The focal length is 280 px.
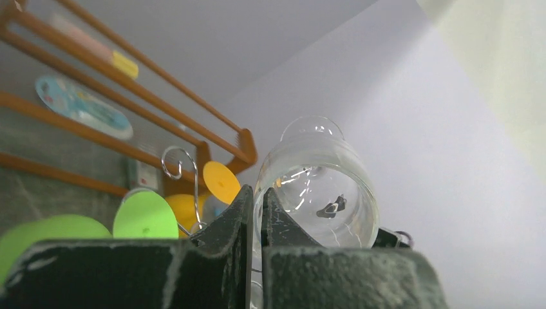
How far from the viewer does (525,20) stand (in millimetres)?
793

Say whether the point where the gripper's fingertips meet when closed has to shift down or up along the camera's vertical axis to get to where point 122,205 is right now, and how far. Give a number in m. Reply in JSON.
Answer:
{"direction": "down", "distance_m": 0.024}

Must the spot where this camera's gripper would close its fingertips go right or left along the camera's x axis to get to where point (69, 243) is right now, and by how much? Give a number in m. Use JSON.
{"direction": "left", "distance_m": 0.019}

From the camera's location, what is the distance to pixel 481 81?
815 mm

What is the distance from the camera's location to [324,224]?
0.595ft

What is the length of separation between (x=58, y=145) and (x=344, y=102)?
2.447ft

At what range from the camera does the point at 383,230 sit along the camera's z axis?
47.9 cm

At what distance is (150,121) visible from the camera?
0.638m

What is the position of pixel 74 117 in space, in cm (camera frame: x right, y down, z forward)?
(-32.9, -6.5, 45.7)

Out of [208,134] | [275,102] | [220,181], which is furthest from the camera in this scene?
[275,102]

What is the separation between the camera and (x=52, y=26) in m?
0.324

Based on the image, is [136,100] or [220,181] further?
[136,100]

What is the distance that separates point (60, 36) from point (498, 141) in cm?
93.1

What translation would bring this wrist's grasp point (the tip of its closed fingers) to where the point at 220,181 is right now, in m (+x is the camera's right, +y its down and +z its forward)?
(-0.072, 0.020, 0.268)

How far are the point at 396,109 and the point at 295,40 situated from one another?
375 mm

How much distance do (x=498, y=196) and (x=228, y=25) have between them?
0.812 meters

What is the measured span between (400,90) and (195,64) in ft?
1.943

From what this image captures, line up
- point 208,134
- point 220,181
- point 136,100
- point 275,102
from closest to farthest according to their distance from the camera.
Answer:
point 220,181 < point 208,134 < point 136,100 < point 275,102

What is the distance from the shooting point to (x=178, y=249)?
35 millimetres

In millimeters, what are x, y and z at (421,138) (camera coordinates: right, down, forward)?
(420, -49, 777)

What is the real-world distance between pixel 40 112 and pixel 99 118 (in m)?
0.096

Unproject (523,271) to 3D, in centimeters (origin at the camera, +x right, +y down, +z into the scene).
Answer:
(61.2, 28.1, 67.1)

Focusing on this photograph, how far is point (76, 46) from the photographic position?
1.131 ft

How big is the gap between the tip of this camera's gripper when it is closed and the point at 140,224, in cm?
15.4

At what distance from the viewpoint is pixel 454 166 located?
2.438 ft

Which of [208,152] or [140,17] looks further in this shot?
[208,152]

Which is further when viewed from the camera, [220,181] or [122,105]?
[122,105]
